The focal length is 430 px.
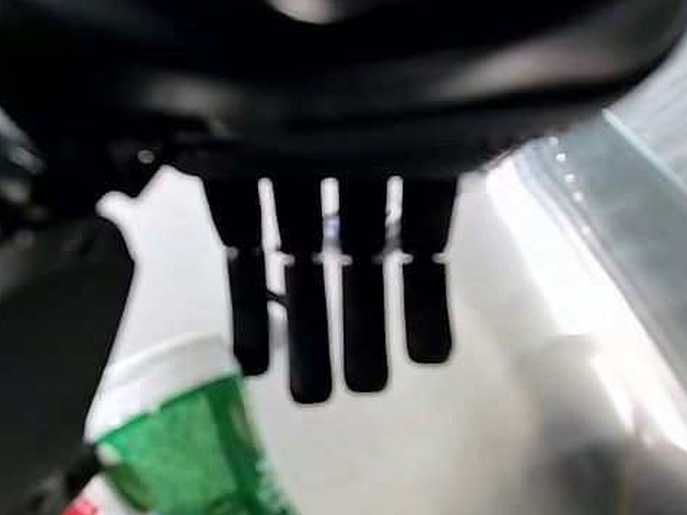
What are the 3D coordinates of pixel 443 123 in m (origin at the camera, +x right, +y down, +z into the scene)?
(0.015, -0.020, 0.066)

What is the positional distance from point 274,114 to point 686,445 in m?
0.106

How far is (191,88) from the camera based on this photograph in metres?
0.057

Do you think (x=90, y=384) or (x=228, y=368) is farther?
(x=228, y=368)

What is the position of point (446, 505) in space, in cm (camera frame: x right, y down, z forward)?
(2.5, 6.1, 10.5)

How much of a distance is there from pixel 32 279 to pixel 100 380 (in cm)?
2.0

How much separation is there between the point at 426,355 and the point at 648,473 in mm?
52

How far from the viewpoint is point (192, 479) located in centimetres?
10.7

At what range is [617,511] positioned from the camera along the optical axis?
0.089 m

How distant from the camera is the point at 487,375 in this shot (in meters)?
0.130

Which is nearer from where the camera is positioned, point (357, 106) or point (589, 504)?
point (357, 106)

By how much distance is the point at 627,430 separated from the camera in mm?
98

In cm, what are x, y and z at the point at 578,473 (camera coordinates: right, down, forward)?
(5.3, 4.9, 9.6)

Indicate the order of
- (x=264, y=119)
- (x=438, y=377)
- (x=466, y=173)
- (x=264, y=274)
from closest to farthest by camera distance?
(x=264, y=119) → (x=466, y=173) → (x=264, y=274) → (x=438, y=377)

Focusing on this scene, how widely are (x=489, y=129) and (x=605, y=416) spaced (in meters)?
0.075

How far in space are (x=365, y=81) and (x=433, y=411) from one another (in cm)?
10.5

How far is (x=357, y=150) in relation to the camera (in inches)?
2.74

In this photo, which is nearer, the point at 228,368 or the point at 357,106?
the point at 357,106

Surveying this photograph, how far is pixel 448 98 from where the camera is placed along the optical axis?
62 millimetres

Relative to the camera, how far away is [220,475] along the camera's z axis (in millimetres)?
109

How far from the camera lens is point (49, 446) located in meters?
0.064

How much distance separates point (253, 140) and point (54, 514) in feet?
0.241

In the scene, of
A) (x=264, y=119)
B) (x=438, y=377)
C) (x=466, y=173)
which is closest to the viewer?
(x=264, y=119)
